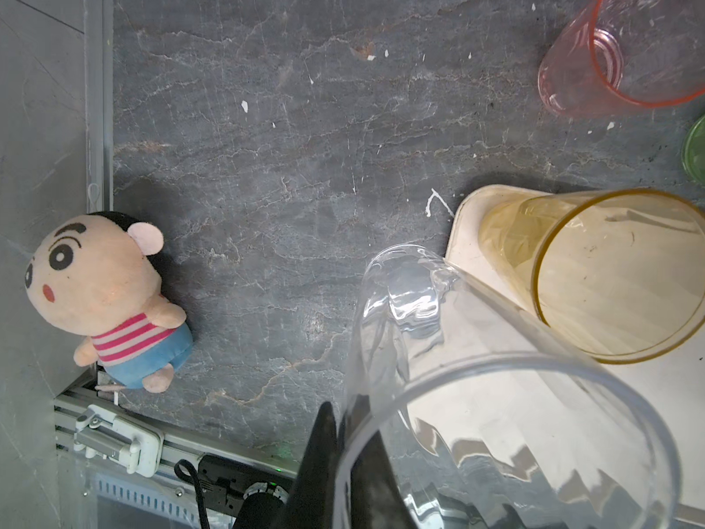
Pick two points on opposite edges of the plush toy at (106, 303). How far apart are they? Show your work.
Real size ~ 16.4 cm
Endpoints: (80, 215), (131, 388)
Size in pixels = sqrt((131 - 80)**2 + (388 - 215)**2) = 180 px
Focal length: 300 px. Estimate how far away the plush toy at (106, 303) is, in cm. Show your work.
Distance from the camera = focal length * real size / size in pixels = 300 * 16.4 / 180 = 27.3 cm
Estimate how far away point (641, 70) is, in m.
0.24
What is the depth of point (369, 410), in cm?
8.2
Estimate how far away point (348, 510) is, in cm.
6.5
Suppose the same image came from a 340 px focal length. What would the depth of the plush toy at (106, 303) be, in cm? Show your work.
Distance from the camera = focal length * real size / size in pixels = 340 * 16.4 / 180 = 31.0 cm
